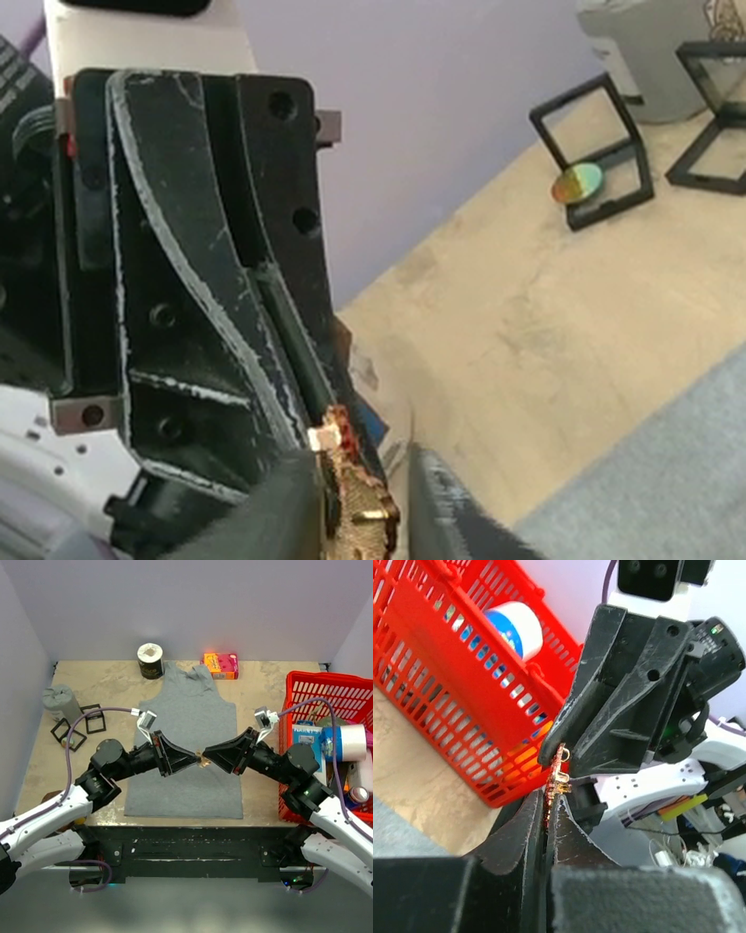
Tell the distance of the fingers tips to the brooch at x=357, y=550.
1.6cm.
